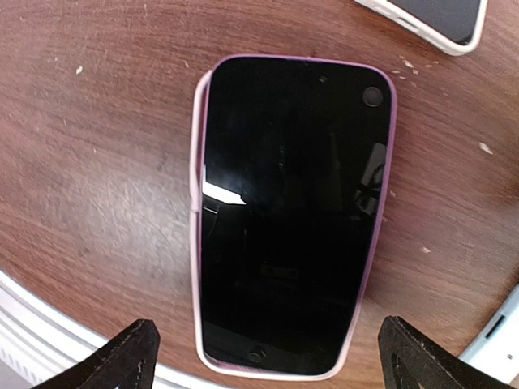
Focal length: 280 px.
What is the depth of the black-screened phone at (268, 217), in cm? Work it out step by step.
Real span ≈ 7.5 cm
Edge pixels: (189, 210), (378, 227)
Span in the image = √((378 − 189)² + (227 − 210)²) = 190 px
Distance = focal length × real span ÷ span in the image = 280 × 7.5 ÷ 190 = 11.1 cm
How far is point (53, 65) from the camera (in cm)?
11.7
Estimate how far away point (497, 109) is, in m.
0.108
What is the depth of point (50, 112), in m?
0.121
